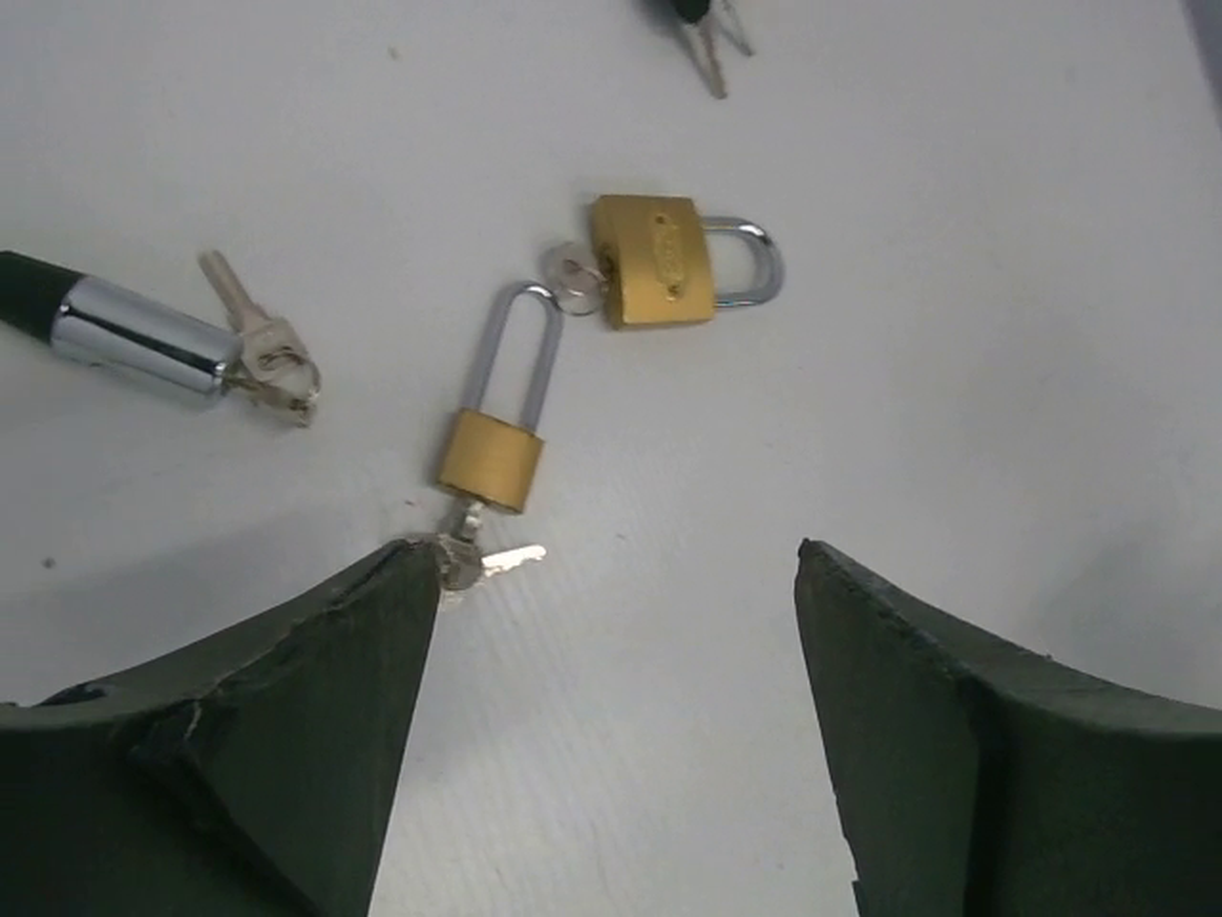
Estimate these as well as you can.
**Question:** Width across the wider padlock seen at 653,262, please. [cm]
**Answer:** 4.6 centimetres or so.

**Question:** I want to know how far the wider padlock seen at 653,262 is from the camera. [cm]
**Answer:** I'd estimate 26.8 centimetres.

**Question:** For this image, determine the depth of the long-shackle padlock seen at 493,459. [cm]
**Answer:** Roughly 23.5 centimetres from the viewpoint.

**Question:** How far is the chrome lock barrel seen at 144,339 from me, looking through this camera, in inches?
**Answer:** Roughly 7.5 inches.

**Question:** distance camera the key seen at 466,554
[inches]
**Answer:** The key seen at 466,554 sits about 9.3 inches away.

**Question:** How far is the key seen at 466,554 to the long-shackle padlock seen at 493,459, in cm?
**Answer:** The distance is about 3.1 centimetres.

